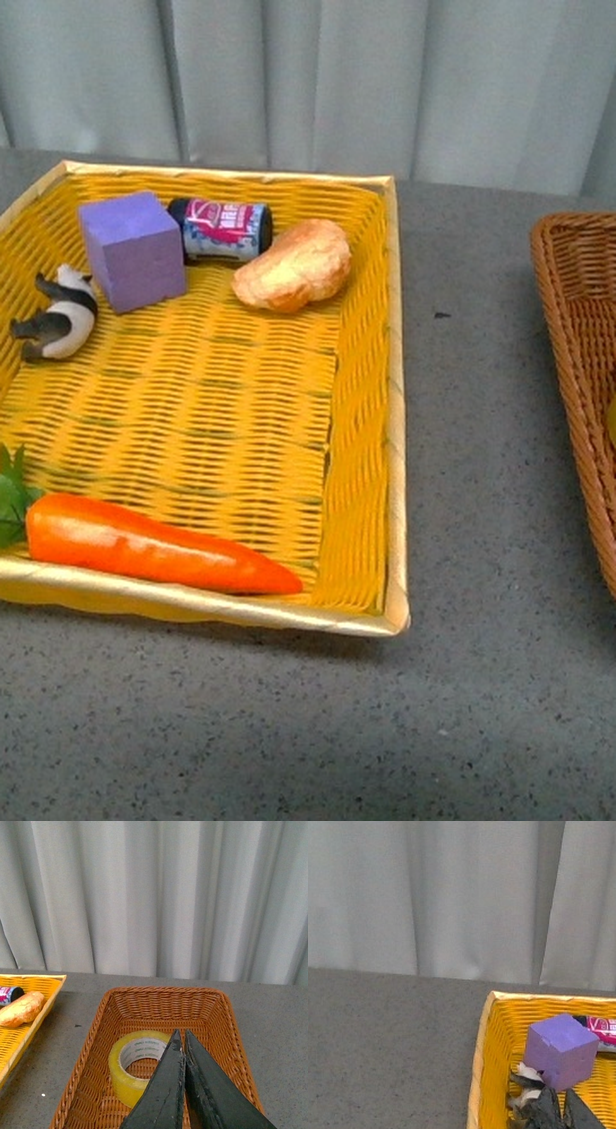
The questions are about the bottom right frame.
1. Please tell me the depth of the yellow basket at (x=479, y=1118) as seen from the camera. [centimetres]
I'd estimate 38.1 centimeters.
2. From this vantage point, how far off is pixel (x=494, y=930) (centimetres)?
69.6 centimeters, roughly.
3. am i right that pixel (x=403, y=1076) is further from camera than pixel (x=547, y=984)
No
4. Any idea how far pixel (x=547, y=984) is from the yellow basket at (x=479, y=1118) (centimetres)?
Just about 38.0 centimeters.
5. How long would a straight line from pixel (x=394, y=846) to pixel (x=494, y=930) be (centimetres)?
The distance is about 18.3 centimeters.
